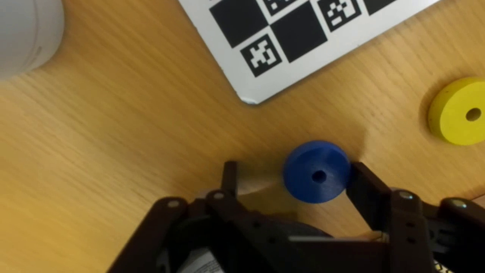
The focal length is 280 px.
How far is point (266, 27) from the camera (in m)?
0.131
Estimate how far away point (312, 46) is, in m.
0.134
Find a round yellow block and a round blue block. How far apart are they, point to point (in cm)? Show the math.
Round yellow block: pixel (460, 113), depth: about 14.4 cm
Round blue block: pixel (318, 172), depth: about 16.2 cm
Gap across the image: about 7.6 cm
Depth gap = 16.2 - 14.4 = 1.8 cm
Straight-line distance = sqrt(gap across the image^2 + depth gap^2) = sqrt(7.6^2 + 1.8^2) = 7.8 cm
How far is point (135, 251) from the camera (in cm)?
8.7
